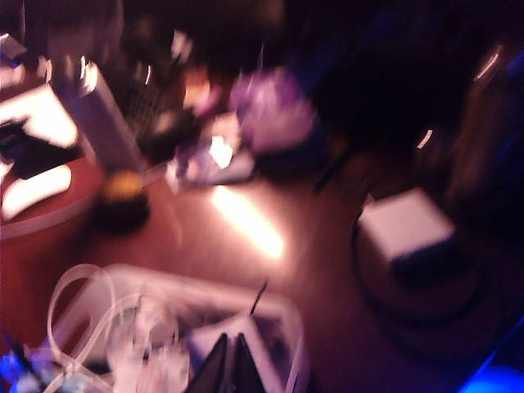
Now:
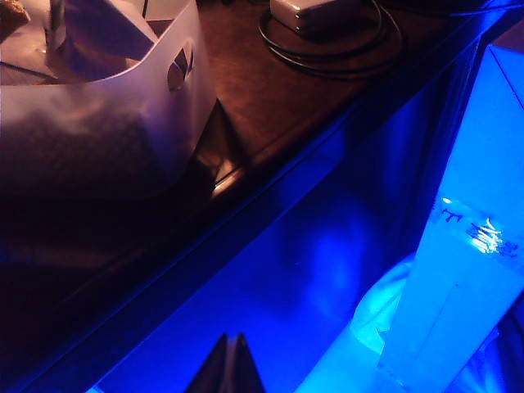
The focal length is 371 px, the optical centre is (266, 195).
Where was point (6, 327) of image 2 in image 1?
out of view
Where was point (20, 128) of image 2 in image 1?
out of view
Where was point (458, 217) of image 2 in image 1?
out of view
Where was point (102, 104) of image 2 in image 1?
out of view
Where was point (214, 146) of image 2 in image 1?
out of view
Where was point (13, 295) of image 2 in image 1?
out of view
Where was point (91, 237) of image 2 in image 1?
out of view
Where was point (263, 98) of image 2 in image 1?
[353, 380]
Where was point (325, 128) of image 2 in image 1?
out of view
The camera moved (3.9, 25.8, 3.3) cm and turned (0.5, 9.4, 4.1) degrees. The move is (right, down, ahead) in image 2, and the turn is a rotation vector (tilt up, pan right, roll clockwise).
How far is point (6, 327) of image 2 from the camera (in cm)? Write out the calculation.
Same point in image 1: out of view, so can't triangulate
Estimated depth ≈ 19.2 cm
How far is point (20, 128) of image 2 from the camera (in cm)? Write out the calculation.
Same point in image 1: out of view, so can't triangulate
Estimated depth ≈ 21.7 cm
